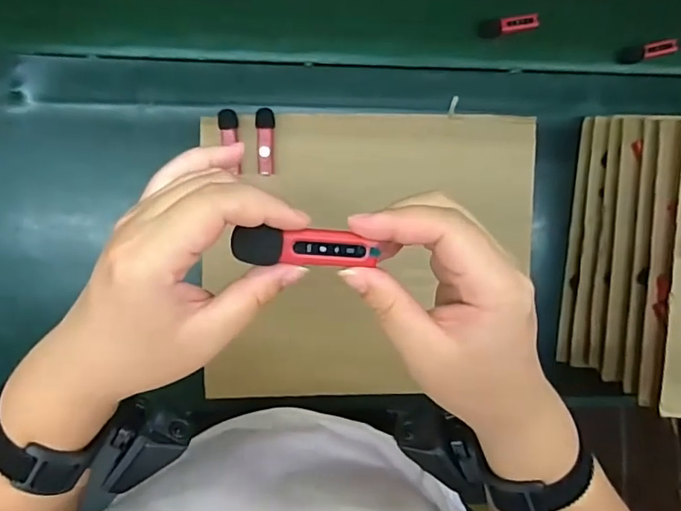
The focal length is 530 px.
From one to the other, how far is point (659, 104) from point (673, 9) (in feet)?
0.352

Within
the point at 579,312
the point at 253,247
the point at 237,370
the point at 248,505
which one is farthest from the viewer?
the point at 579,312

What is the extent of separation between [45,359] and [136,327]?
72 mm

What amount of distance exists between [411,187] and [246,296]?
0.390m

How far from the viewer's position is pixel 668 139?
55.2 centimetres

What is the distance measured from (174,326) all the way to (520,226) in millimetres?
441

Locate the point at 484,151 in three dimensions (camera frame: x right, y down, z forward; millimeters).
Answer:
(147, -107, 560)

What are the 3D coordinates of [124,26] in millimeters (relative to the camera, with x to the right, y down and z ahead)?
(-251, -264, 606)

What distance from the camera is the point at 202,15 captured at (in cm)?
61.8

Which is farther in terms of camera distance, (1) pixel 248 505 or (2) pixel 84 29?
(2) pixel 84 29

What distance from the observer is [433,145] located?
57.6 cm

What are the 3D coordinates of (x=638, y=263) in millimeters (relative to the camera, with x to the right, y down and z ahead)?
(315, 10, 585)

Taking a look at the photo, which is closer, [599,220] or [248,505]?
[248,505]

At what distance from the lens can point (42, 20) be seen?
0.578 meters

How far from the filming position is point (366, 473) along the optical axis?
35.2cm

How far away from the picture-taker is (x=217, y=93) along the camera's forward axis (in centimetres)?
58.9

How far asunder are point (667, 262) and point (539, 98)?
256mm

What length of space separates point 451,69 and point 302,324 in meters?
0.357

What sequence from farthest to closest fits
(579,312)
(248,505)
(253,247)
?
(579,312)
(248,505)
(253,247)

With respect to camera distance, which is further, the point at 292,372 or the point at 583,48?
the point at 583,48

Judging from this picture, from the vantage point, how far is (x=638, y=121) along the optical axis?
23.10 inches

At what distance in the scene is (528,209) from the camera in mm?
570

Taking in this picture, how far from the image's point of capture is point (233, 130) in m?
0.534
